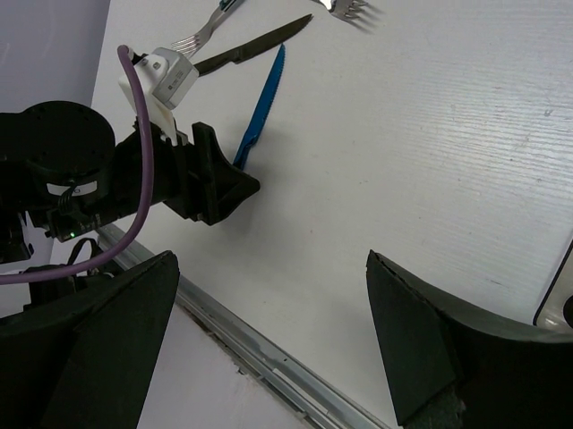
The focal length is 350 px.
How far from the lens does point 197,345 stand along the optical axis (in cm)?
46.7

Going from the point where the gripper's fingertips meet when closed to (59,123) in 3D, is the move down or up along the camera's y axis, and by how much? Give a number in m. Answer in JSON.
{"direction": "up", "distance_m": 0.078}

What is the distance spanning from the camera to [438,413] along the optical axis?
0.08m

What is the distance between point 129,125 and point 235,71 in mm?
257

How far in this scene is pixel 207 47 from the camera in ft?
1.57

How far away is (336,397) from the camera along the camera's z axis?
1.123ft

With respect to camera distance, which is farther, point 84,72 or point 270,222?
point 84,72

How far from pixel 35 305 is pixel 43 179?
32.2cm

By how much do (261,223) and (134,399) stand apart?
0.30 meters

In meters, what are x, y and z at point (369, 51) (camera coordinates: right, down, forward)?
(0.079, -0.162, 0.334)

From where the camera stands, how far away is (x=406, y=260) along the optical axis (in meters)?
0.31

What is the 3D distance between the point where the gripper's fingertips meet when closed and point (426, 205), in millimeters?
196

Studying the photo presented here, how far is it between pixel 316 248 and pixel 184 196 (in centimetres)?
14.0

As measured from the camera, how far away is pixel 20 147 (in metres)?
0.21

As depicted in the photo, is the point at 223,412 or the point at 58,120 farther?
the point at 223,412

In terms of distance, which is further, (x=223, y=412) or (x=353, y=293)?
(x=223, y=412)

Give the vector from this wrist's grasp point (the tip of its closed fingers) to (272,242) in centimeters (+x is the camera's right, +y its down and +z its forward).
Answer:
(-1.0, 0.9, 24.7)

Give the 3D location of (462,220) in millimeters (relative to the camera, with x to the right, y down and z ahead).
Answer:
(141, 0, 280)

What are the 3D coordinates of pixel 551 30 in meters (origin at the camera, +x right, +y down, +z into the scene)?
(0.190, -0.136, 0.249)

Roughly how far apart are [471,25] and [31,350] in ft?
1.13

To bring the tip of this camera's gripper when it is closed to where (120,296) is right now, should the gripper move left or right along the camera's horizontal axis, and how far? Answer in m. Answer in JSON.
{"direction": "left", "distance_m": 0.040}

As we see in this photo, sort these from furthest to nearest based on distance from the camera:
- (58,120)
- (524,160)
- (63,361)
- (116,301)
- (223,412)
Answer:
(223,412), (524,160), (58,120), (116,301), (63,361)

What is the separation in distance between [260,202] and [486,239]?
23.6 cm

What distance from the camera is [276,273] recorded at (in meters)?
0.39

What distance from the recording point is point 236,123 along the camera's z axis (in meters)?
0.44

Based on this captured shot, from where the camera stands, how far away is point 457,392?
7.1cm

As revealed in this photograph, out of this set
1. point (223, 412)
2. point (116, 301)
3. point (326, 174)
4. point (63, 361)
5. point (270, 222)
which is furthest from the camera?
point (223, 412)
